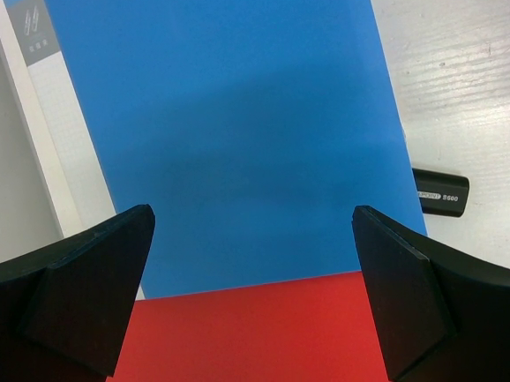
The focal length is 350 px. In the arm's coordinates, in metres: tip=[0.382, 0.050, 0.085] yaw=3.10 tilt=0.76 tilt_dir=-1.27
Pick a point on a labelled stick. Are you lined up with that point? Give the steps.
Labelled stick: pixel (439, 192)
Spot straight below the gripper: (288, 183)
Gap right in the picture: about 0.085 m
Gap up in the picture: about -0.002 m
Picture right, in the arm's axes = (cos(yaw), sin(yaw)) = (cos(3.10), sin(3.10)) = (-0.999, 0.042)
Picture up, in the arm's axes = (-sin(yaw), cos(yaw)) = (-0.042, -0.999)
Move = gap right * picture right + gap up * picture up = 0.085 * (-0.999, 0.042) + (-0.002) * (-0.042, -0.999) = (-0.085, 0.006) m
Target = tip + move = (0.382, 0.050) + (-0.085, 0.006) = (0.297, 0.056) m
Distance to move = sqrt((-0.085)^2 + 0.006^2) = 0.085 m
Lined up (within 0.02 m)? 0.085 >= 0.02, so no
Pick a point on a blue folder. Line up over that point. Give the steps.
Blue folder: pixel (228, 117)
Spot straight below the gripper: (288, 183)
Gap right in the picture: about -0.038 m
Gap up in the picture: about 0.039 m
Picture right, in the arm's axes = (cos(yaw), sin(yaw)) = (cos(3.10), sin(3.10)) = (-0.999, 0.042)
Picture up, in the arm's axes = (-sin(yaw), cos(yaw)) = (-0.042, -0.999)
Move = gap right * picture right + gap up * picture up = -0.038 * (-0.999, 0.042) + 0.039 * (-0.042, -0.999) = (0.036, -0.041) m
Target = tip + move = (0.382, 0.050) + (0.036, -0.041) = (0.418, 0.009) m
Distance to move = sqrt(0.036^2 + (-0.041)^2) = 0.055 m
Lined up before the move (within 0.02 m)? 0.055 >= 0.02, so no
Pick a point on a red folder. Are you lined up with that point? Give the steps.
Red folder: pixel (245, 338)
Spot straight below the gripper: (288, 183)
Gap right in the picture: about -0.037 m
Gap up in the picture: about -0.125 m
Picture right, in the arm's axes = (cos(yaw), sin(yaw)) = (cos(3.10), sin(3.10)) = (-0.999, 0.042)
Picture up, in the arm's axes = (-sin(yaw), cos(yaw)) = (-0.042, -0.999)
Move = gap right * picture right + gap up * picture up = -0.037 * (-0.999, 0.042) + (-0.125) * (-0.042, -0.999) = (0.042, 0.123) m
Target = tip + move = (0.382, 0.050) + (0.042, 0.123) = (0.424, 0.173) m
Distance to move = sqrt(0.042^2 + 0.123^2) = 0.130 m
Lined up (within 0.02 m)? 0.130 >= 0.02, so no
